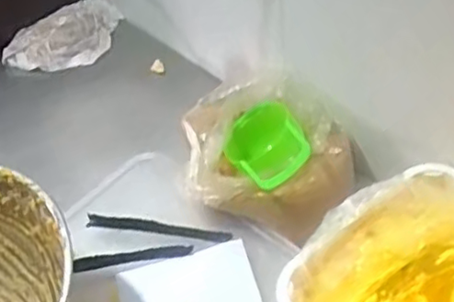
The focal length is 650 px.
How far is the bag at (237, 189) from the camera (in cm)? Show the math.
Opposite edges: (285, 75), (285, 237)
Physical size ~ 19.3 cm
Size in pixels = 237 - 75 = 162 px
Distance = focal length * physical size / size in pixels = 650 * 19.3 / 162 = 77.4 cm
